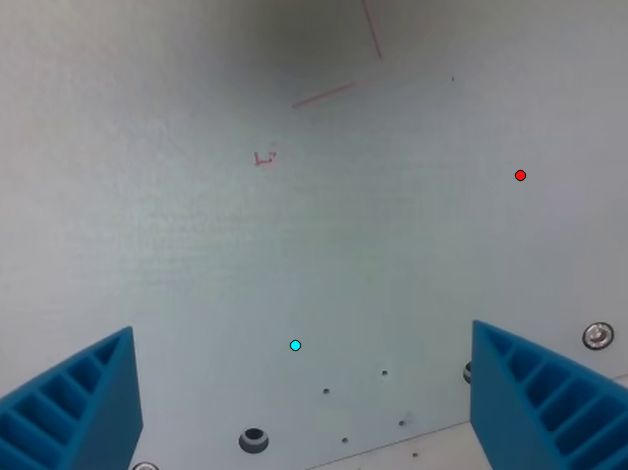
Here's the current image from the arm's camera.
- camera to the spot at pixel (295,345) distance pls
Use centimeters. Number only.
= 35.7
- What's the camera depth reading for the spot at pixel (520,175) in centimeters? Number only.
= 33.3
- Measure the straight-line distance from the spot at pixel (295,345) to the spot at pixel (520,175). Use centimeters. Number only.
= 11.5
